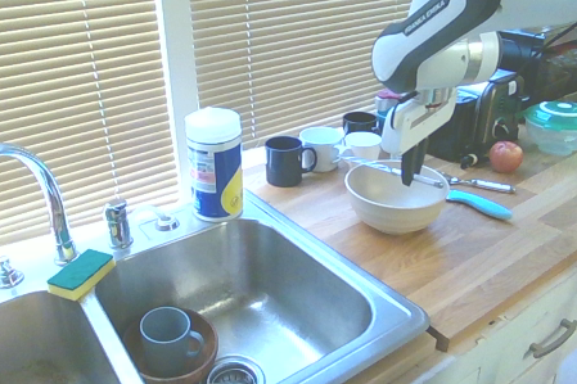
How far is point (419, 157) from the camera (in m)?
0.917
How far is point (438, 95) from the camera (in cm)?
82.1
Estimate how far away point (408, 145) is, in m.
0.847
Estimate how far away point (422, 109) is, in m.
0.841
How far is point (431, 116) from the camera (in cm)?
87.7
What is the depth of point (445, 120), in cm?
92.6
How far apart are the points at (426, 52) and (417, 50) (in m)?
0.014
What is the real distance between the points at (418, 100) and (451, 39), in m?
0.242
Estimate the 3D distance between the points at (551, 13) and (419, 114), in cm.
33.6
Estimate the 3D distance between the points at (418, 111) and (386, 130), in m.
0.063
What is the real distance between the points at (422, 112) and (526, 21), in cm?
31.7
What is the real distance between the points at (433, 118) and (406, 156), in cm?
7.9
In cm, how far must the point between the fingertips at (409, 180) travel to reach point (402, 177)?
1.6
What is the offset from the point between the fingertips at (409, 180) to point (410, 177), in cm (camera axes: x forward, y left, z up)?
-2.0, 0.5, 0.6
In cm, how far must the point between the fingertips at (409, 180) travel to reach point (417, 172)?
2.2
